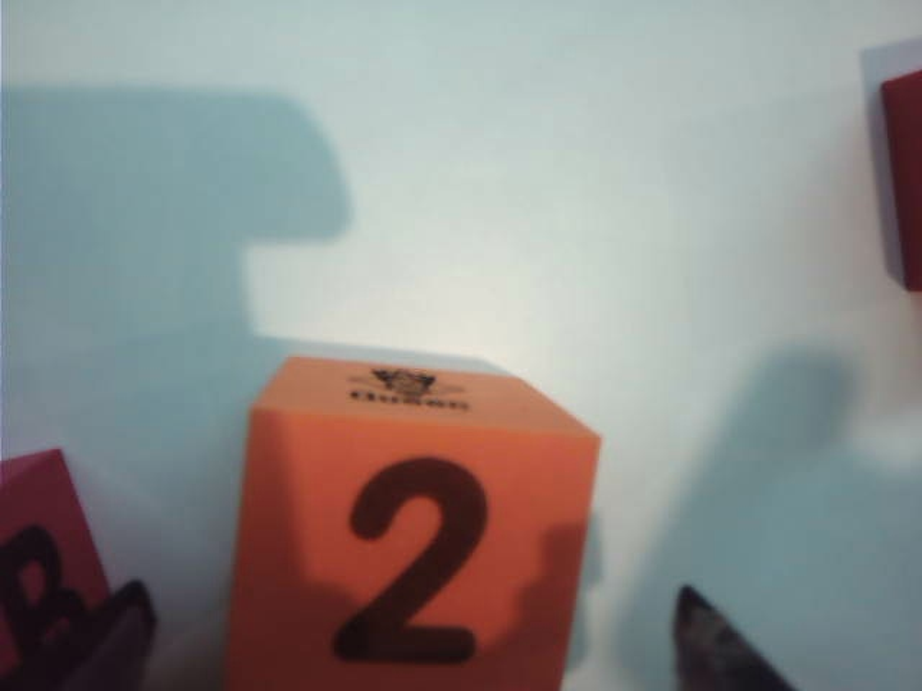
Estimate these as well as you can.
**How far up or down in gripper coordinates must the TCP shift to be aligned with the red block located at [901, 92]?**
up by 5.8 cm

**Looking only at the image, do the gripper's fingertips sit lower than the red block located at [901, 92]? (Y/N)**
Y

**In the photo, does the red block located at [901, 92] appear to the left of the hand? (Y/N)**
N

